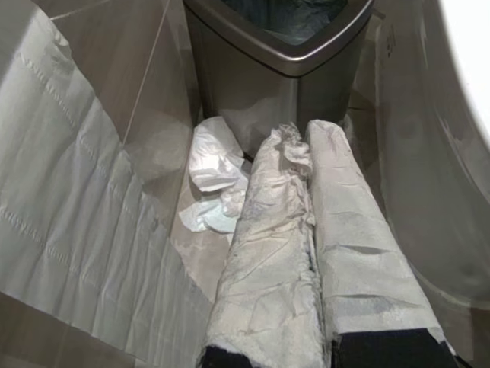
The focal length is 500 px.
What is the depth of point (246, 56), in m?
0.624
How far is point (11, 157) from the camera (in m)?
0.179
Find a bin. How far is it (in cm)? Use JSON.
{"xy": [278, 3], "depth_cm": 72.8}
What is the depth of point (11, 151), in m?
0.179
